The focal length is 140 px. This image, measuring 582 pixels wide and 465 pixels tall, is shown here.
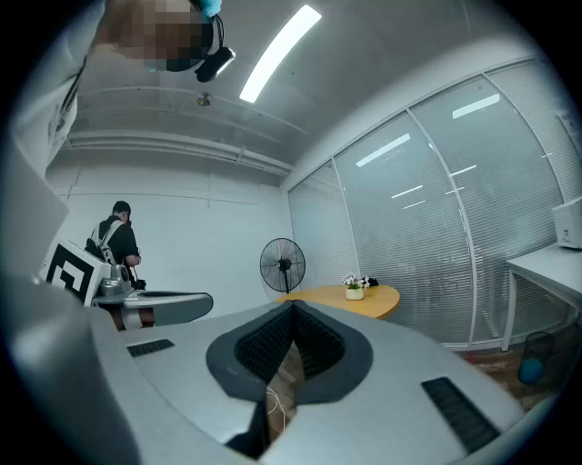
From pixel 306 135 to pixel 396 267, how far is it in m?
2.52

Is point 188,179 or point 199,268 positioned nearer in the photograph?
point 199,268

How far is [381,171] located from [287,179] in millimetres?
1772

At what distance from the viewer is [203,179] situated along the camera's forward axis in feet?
6.43

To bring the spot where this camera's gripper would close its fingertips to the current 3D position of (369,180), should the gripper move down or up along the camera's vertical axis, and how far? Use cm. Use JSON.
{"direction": "up", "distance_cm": 63.3}

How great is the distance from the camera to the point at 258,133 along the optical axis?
7.163 feet

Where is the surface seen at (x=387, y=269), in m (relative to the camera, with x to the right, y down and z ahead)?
(0.961, 0.383, 1.196)

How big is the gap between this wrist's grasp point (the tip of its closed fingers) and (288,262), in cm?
194.8

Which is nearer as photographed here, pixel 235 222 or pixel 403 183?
pixel 403 183

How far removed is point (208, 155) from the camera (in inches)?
68.91

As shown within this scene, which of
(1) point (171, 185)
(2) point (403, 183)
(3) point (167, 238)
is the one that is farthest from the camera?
(1) point (171, 185)

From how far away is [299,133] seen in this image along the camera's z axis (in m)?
2.38

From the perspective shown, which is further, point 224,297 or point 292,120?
point 292,120

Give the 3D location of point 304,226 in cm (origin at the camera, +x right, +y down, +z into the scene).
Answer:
(19.0, -7.8, 222.2)

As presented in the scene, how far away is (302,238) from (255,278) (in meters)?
0.99

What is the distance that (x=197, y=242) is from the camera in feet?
5.62

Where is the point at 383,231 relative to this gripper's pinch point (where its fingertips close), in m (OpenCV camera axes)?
(0.941, -0.055, 1.156)

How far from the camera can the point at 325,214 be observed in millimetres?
1897

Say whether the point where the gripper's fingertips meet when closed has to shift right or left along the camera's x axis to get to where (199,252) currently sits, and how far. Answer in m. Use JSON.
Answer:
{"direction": "left", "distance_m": 1.292}

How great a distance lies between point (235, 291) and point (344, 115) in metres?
3.06

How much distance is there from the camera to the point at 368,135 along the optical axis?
4.433 ft

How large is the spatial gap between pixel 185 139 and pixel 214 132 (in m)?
0.94

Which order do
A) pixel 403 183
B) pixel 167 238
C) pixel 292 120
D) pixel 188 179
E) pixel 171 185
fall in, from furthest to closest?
1. pixel 292 120
2. pixel 188 179
3. pixel 171 185
4. pixel 167 238
5. pixel 403 183

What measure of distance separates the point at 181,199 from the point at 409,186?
2862 millimetres

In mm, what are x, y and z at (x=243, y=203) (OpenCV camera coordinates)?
(-855, -478, 2281)

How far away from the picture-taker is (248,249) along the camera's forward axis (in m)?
2.12

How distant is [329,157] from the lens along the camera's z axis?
5.960ft
